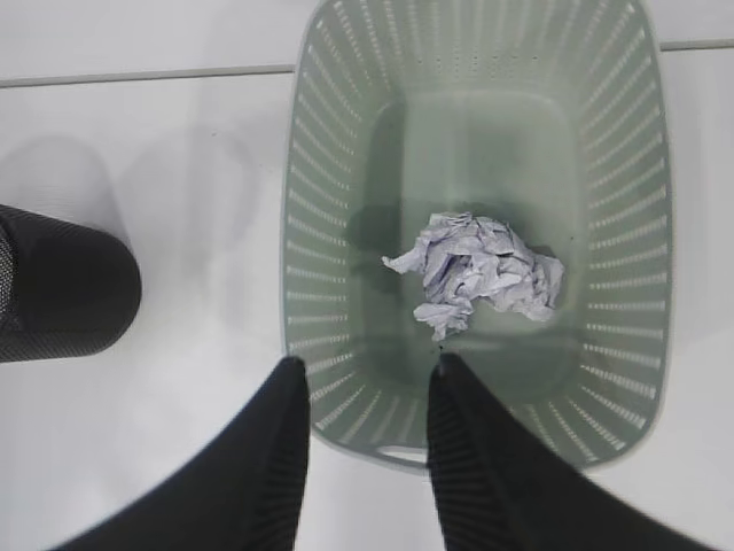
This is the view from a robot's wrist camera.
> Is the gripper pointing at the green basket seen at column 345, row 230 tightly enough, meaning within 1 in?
No.
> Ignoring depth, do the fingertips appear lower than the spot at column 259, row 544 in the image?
No.
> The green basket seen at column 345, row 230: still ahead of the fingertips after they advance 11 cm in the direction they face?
Yes.
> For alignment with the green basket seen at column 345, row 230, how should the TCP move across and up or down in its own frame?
Left by 0.3 in, down by 1.8 in.
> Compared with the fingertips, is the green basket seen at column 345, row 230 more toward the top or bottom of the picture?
Top.
